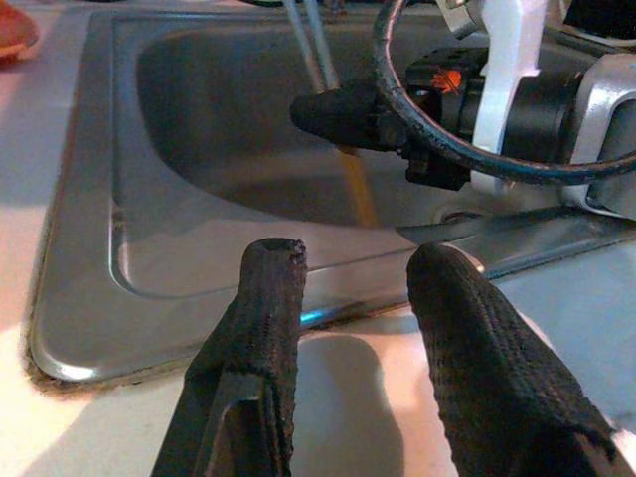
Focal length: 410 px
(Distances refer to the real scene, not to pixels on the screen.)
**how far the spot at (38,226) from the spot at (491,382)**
Approximately 15.4 cm.

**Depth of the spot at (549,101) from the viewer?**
Approximately 14.9 cm.

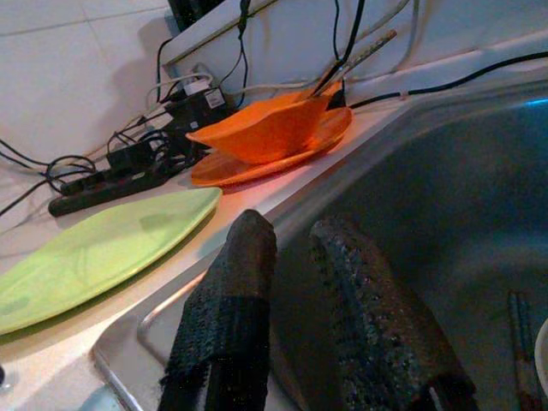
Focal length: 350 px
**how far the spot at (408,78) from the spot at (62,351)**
Approximately 47.1 cm.

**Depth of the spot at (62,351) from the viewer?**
Approximately 20.7 cm.

